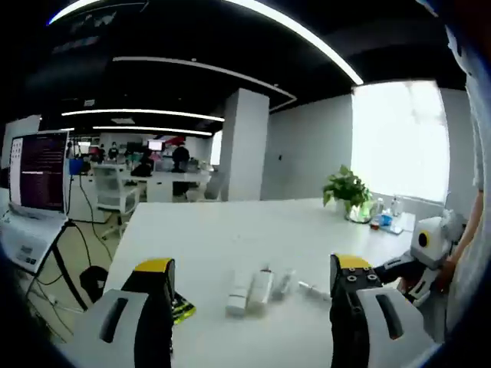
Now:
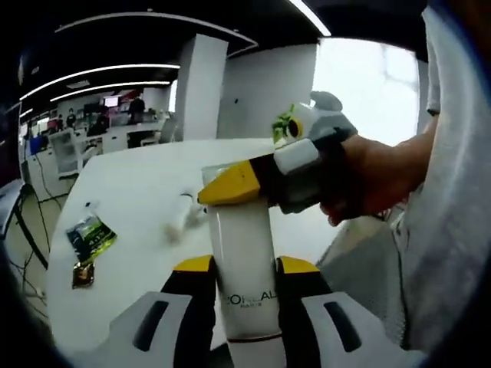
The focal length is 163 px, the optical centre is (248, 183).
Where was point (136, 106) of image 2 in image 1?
[181, 155]
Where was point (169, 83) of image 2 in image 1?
[212, 134]
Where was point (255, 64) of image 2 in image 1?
[296, 119]
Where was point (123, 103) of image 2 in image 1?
[166, 148]
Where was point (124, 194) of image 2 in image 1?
[191, 260]
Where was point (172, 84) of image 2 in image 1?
[214, 136]
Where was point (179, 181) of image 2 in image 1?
[248, 250]
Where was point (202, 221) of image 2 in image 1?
[286, 296]
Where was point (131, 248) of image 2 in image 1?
[215, 321]
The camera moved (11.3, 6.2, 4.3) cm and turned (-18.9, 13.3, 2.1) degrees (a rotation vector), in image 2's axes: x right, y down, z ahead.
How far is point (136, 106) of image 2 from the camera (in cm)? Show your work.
Match in image 1: (181, 155)
Lens distortion: too large to triangulate
Depth by eye ≈ 308.1 cm
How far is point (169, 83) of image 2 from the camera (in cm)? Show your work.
Match in image 1: (212, 134)
Lens distortion: too large to triangulate
Depth by eye ≈ 457.5 cm
